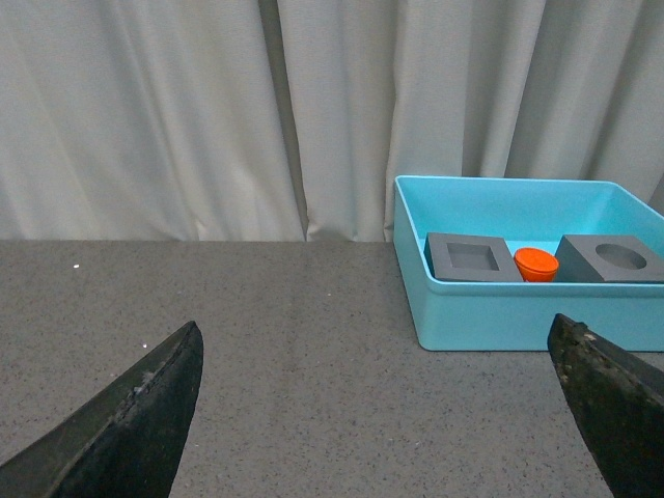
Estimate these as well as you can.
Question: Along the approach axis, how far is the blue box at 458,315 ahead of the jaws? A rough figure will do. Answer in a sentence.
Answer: Along the tool axis, the blue box at 458,315 sits beyond the tool tip by 0.25 m.

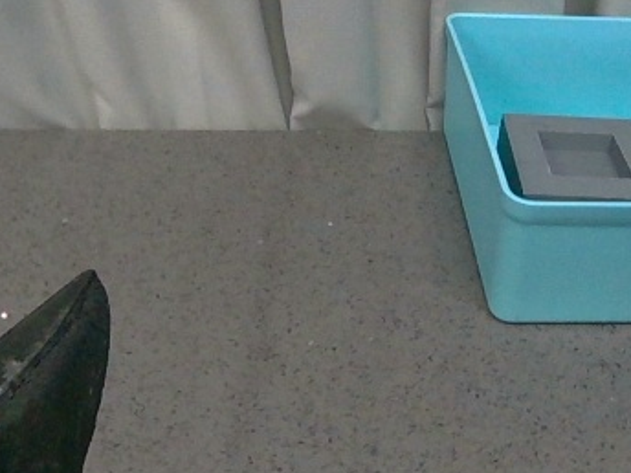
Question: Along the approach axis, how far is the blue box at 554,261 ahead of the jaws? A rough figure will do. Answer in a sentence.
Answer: Along the tool axis, the blue box at 554,261 sits beyond the tool tip by 0.25 m.

